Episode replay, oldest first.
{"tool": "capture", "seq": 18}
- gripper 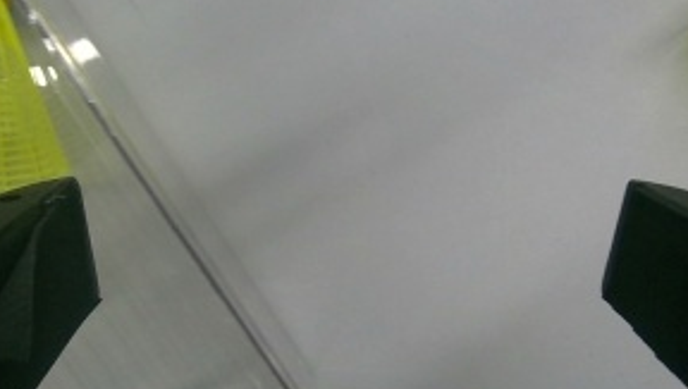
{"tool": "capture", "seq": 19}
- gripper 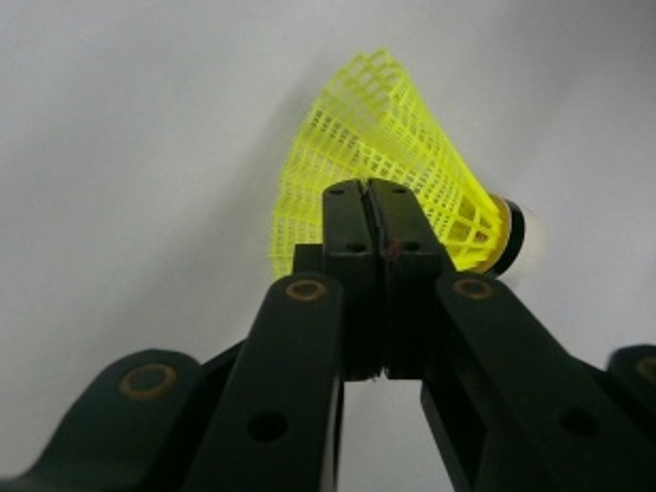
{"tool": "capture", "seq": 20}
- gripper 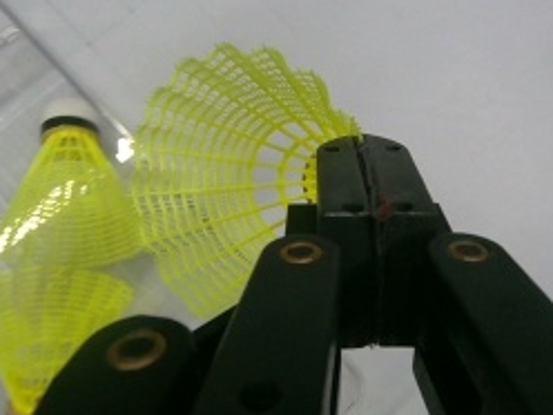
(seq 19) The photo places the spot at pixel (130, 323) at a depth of 13.1 cm.
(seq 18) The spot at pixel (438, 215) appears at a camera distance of 20.2 cm.
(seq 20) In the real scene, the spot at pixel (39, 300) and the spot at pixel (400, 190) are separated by 20.7 cm, point to point.
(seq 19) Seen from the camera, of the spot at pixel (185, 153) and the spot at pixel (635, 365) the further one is the spot at pixel (185, 153).
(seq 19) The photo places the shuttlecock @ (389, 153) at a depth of 13.6 cm.
